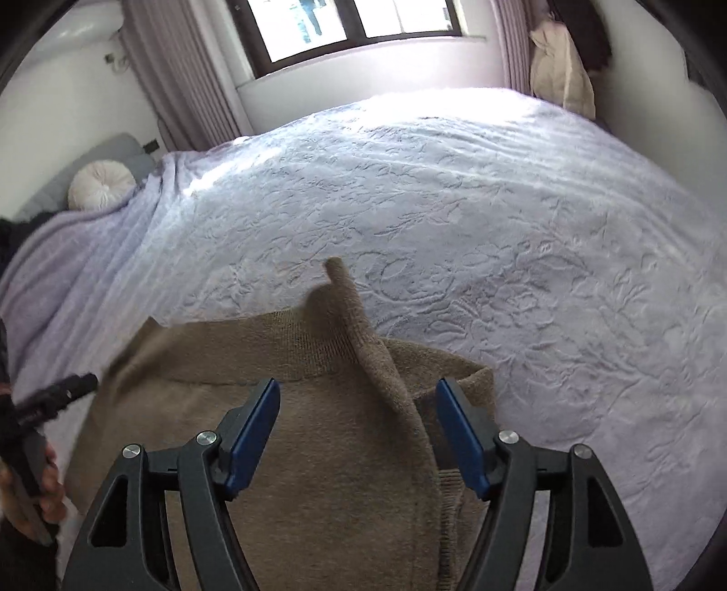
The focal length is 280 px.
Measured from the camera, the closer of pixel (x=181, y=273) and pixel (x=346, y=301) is pixel (x=346, y=301).
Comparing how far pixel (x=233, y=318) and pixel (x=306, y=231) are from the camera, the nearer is pixel (x=233, y=318).
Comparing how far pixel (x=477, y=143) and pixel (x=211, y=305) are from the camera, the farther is pixel (x=477, y=143).
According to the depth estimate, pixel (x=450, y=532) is 4.2 inches from the camera.
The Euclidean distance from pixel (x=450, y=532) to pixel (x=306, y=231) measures 14.1 inches.
